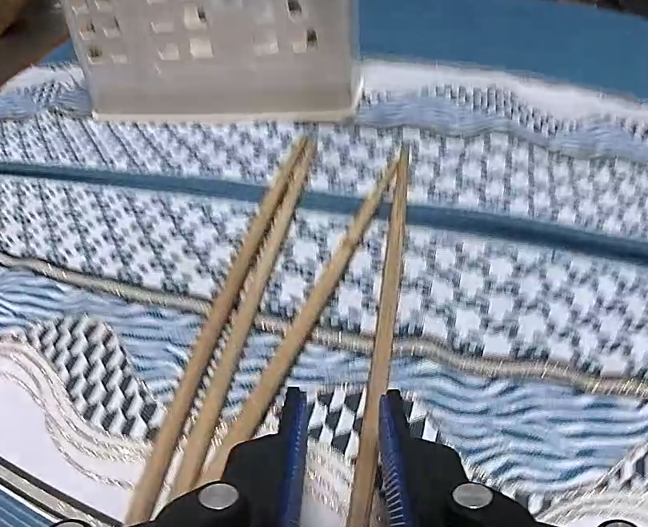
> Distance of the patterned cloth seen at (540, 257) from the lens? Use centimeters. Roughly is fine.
Roughly 21 centimeters.
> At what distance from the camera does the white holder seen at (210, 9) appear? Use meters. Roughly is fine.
The depth is 0.24 meters.
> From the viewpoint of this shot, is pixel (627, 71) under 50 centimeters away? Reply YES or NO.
YES
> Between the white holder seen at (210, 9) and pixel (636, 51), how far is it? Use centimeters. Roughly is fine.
Around 36 centimeters.
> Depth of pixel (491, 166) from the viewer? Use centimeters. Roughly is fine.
Its depth is about 25 centimeters.
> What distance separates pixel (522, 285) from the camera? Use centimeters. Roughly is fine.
I'd estimate 20 centimeters.
